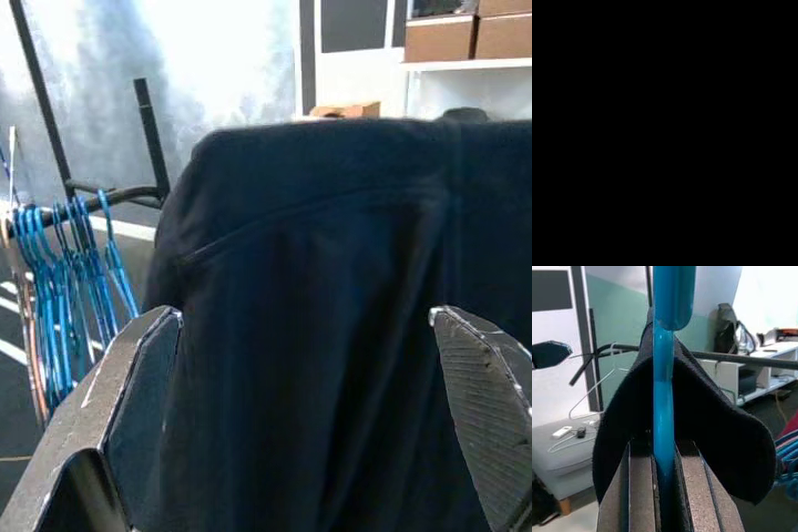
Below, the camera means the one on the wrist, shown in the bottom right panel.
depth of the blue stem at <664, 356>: 94 millimeters
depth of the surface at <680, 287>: 86 millimeters
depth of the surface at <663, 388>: 95 millimeters
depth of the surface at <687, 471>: 79 millimeters
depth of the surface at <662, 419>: 92 millimeters
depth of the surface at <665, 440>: 88 millimeters
